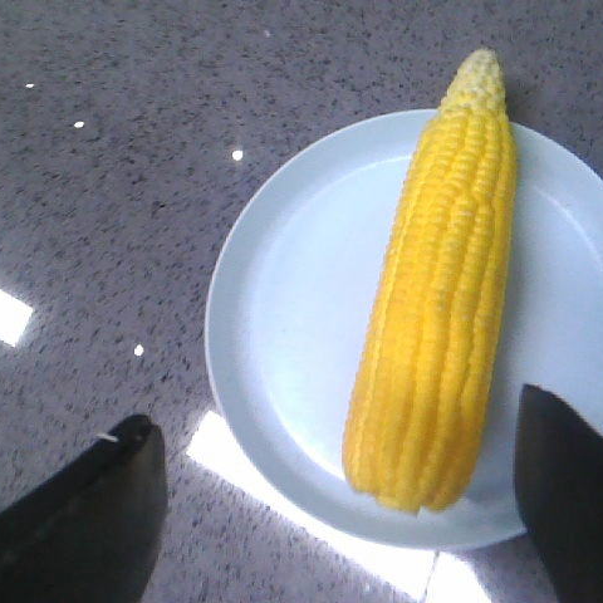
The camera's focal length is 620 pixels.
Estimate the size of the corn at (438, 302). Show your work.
True size ≈ 17.8 cm
Edge pixels: (398, 508), (489, 51)
Size in pixels = √((489 − 398)² + (508 − 51)²) = 466 px
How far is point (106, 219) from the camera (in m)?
0.327
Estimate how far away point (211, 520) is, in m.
0.275
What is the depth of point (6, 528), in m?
0.077
